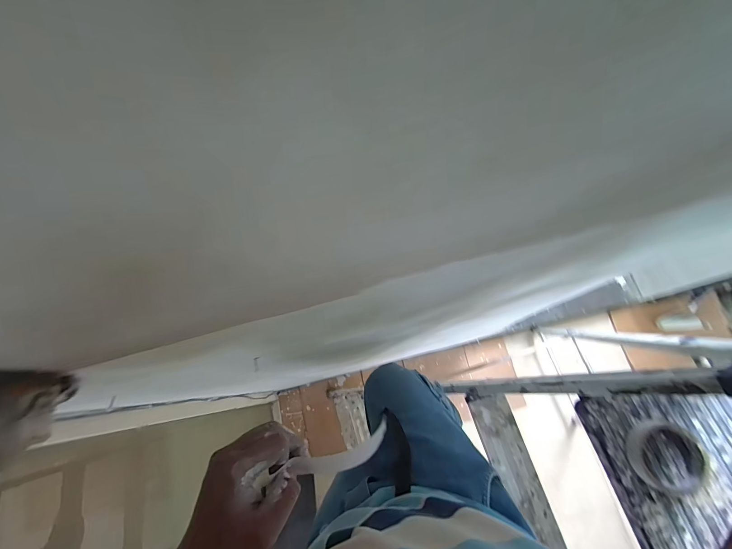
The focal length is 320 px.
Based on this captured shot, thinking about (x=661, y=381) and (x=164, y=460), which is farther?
(x=164, y=460)

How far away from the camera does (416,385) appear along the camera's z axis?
69.1cm

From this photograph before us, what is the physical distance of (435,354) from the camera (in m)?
2.026

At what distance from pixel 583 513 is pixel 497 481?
1747 millimetres

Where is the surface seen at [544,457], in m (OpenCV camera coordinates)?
(1.001, 1.027, 1.824)

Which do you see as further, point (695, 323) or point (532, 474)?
point (695, 323)

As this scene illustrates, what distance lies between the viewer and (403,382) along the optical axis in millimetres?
699

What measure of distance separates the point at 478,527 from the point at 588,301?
1.960 metres

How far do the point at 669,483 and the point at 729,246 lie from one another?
4.594 feet

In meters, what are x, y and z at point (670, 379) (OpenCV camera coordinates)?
(0.365, 0.126, 0.389)

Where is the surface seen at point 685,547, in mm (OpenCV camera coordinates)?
(425, 363, 432)

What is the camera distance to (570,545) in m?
1.686

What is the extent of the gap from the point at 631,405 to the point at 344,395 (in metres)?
1.334

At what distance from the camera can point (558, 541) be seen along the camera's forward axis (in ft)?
2.026

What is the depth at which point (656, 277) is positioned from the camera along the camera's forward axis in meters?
1.779

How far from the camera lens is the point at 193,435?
1.702 meters

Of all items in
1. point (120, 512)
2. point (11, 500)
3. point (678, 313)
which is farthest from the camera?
point (678, 313)

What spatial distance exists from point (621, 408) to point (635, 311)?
2110mm

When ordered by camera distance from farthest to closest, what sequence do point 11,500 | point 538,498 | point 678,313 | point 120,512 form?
point 678,313, point 11,500, point 120,512, point 538,498

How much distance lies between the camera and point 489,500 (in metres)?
0.477

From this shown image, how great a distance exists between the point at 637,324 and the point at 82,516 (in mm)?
3110

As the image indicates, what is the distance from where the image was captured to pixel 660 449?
46.9 cm
